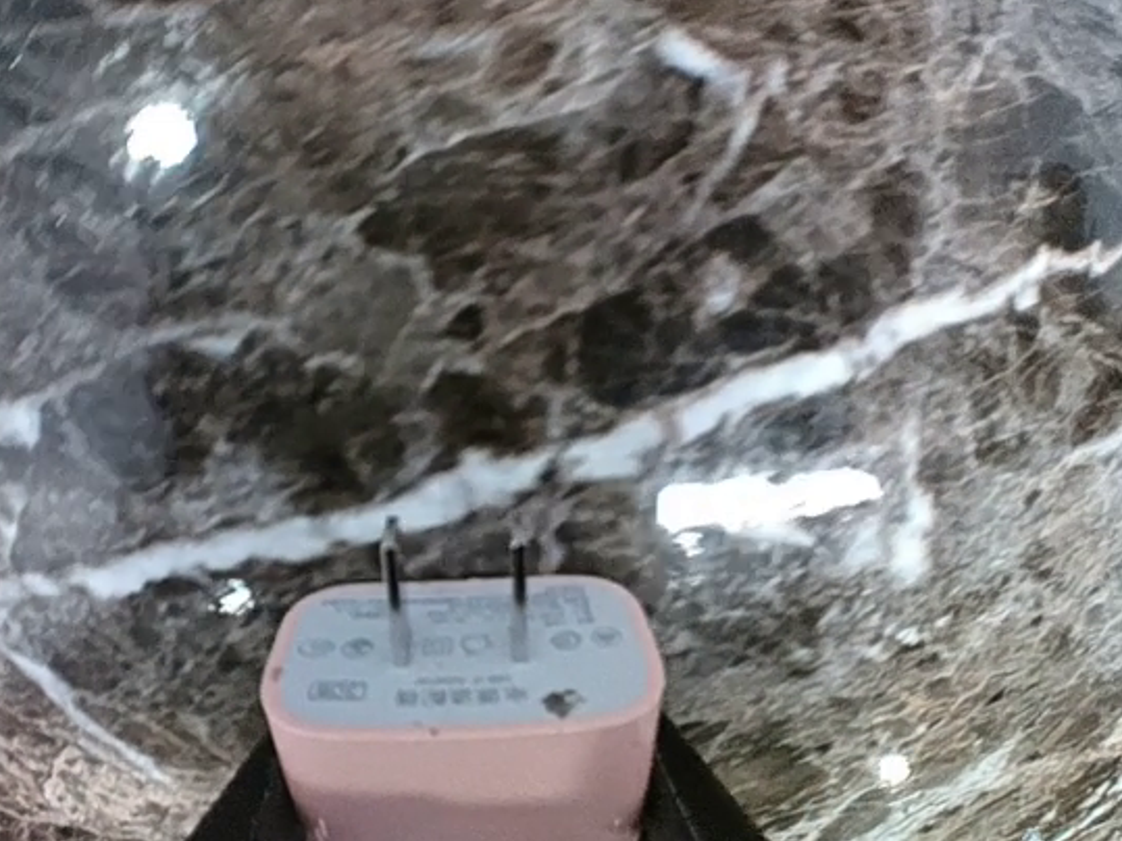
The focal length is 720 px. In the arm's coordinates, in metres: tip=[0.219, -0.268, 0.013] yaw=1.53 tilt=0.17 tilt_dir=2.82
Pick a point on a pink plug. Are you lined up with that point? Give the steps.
Pink plug: pixel (465, 706)
Going straight down, the gripper lands at: (480, 742)
Offset right in the picture ≈ -0.002 m
Offset up in the picture ≈ 0.025 m
Picture right, in the arm's axes = (cos(yaw), sin(yaw)) = (cos(1.53), sin(1.53)) = (0.041, 0.999)
Picture up, in the arm's axes = (-sin(yaw), cos(yaw)) = (-0.999, 0.041)
Move = offset right × picture right + offset up × picture up = -0.002 × (0.041, 0.999) + 0.025 × (-0.999, 0.041) = (-0.025, -0.001) m
Target = tip + move = (0.219, -0.268) + (-0.025, -0.001) = (0.194, -0.269) m
Length of the move = √((-0.025)² + (-0.001)²) = 0.025 m
Lined up (within 0.02 m)? 0.025 ≥ 0.02, so no
